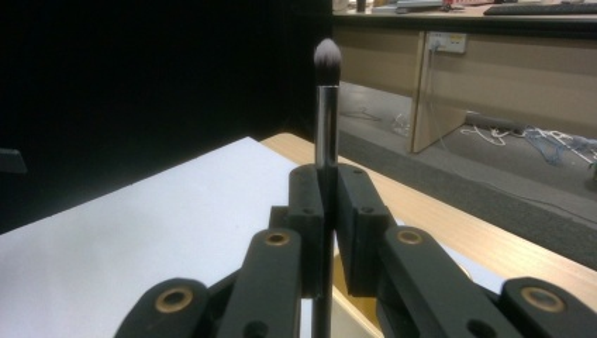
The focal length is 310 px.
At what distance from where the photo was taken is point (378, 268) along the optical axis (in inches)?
2.99

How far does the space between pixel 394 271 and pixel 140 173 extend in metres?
1.11

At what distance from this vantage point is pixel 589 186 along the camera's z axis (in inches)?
57.71

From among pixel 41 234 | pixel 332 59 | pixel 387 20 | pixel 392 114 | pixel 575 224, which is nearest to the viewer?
pixel 332 59

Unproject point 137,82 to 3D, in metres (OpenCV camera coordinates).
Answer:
(-0.497, -0.268, 0.943)

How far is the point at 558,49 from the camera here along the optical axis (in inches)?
44.63

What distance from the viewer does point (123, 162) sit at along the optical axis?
0.97m

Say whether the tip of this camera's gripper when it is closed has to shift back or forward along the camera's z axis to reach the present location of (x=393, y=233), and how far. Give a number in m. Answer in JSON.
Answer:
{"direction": "back", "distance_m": 0.043}

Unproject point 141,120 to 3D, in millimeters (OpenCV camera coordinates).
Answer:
(-506, -157, 986)

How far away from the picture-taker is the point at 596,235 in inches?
48.26

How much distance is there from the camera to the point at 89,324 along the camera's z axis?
314mm

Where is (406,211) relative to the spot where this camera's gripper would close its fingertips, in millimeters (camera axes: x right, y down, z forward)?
(140, 53, 309)

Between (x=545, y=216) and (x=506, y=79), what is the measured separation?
24.57 inches

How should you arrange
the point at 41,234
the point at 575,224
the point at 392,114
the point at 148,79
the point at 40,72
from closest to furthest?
1. the point at 41,234
2. the point at 40,72
3. the point at 148,79
4. the point at 575,224
5. the point at 392,114

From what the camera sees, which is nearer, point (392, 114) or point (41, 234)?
point (41, 234)

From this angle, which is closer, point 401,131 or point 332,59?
point 332,59

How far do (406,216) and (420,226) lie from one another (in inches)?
0.93

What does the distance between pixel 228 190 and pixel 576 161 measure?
6.529 ft

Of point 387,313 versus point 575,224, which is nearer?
point 387,313

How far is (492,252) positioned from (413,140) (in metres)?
1.53

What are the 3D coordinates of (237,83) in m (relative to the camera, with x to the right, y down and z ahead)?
(-0.253, -0.354, 1.273)

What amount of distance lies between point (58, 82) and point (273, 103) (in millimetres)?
865

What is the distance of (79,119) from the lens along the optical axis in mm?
834

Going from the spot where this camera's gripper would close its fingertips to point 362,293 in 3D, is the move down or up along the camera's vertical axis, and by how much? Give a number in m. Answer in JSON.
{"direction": "down", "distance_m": 0.026}

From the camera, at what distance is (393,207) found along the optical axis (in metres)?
0.43

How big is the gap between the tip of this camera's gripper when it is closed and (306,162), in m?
0.46

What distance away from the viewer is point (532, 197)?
1435 mm
